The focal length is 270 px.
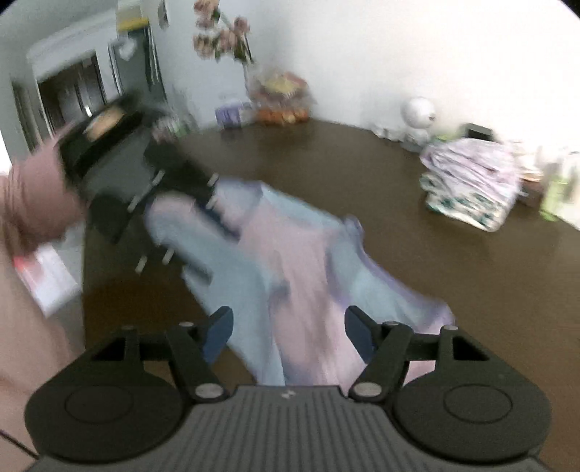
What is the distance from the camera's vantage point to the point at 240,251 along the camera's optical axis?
36.2 cm

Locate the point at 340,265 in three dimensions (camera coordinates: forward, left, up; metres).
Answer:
(0.313, -0.058, -0.021)

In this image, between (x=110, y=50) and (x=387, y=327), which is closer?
(x=387, y=327)

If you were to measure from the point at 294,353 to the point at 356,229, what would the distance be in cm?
18.9

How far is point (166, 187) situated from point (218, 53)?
955mm

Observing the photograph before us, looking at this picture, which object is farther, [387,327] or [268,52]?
[268,52]

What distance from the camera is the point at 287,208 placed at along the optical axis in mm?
425

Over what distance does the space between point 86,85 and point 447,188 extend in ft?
15.151

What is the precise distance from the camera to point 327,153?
0.601 meters

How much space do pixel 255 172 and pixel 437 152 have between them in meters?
0.370

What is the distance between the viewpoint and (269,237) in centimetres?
37.4

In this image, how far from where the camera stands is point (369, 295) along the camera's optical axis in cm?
27.2

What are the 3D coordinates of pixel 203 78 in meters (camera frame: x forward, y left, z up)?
(1.609, 0.625, 1.212)

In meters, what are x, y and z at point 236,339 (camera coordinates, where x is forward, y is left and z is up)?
(0.256, 0.054, -0.092)

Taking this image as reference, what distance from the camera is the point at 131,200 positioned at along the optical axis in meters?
0.232

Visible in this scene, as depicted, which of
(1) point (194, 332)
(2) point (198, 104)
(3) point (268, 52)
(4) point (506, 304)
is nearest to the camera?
(1) point (194, 332)

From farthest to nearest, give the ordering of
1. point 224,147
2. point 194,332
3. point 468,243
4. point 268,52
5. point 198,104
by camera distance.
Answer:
point 198,104 > point 268,52 > point 224,147 > point 468,243 > point 194,332

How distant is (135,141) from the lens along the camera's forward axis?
0.233 meters

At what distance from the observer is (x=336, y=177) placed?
500mm

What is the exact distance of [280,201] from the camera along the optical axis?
1.445 ft

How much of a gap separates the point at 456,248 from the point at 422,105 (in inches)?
15.19

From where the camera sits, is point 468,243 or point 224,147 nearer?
point 468,243

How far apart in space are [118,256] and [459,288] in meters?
0.509
